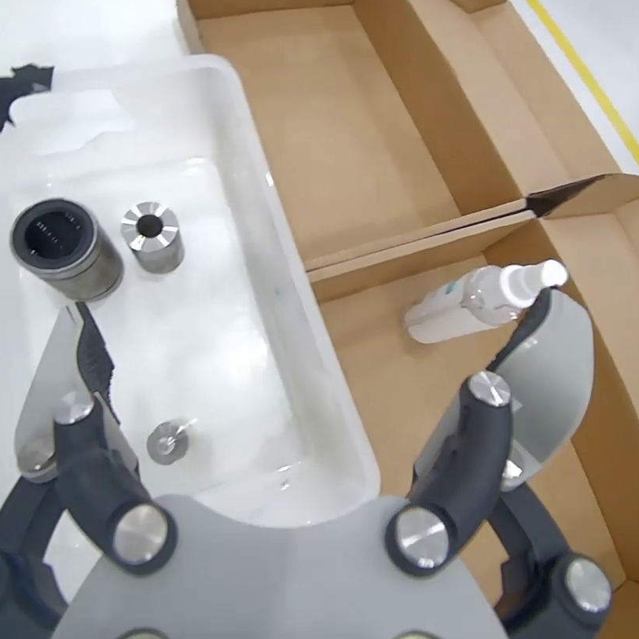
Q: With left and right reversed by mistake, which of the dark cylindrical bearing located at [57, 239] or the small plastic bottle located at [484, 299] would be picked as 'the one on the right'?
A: the dark cylindrical bearing
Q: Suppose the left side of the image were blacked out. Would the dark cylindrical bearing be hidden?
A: yes
